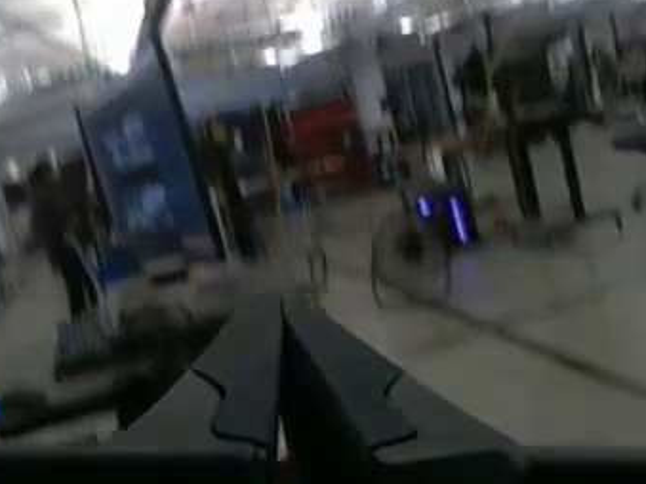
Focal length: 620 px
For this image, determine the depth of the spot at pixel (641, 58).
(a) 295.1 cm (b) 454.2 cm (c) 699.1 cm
(b)
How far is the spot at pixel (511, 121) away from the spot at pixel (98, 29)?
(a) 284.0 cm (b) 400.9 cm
(a)
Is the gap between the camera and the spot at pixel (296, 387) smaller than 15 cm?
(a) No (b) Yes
(b)
